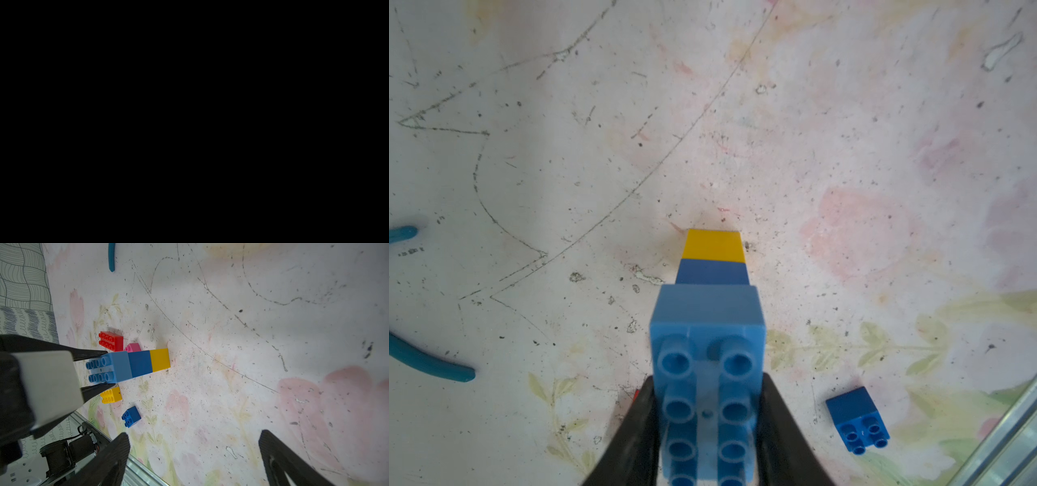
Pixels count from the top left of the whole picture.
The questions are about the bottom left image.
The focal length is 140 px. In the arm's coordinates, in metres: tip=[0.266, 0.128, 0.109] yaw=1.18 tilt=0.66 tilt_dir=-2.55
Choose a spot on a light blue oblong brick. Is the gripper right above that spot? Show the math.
Light blue oblong brick: at (118, 365)
Where the gripper would land: (234, 395)
Offset right in the picture ≈ -0.105 m
Offset up in the picture ≈ 0.039 m
Picture right, in the arm's axes = (cos(yaw), sin(yaw)) = (cos(1.18), sin(1.18)) = (0.381, 0.925)
Picture up, in the arm's axes = (-sin(yaw), cos(yaw)) = (-0.925, 0.381)
Move = offset right * picture right + offset up * picture up = -0.105 * (0.381, 0.925) + 0.039 * (-0.925, 0.381) = (-0.076, -0.082) m
Target = tip + move = (0.266, 0.128) + (-0.076, -0.082) = (0.190, 0.046) m
Distance to move = sqrt((-0.076)^2 + (-0.082)^2) = 0.112 m
Lined up (within 0.02 m)? 0.112 >= 0.02, so no
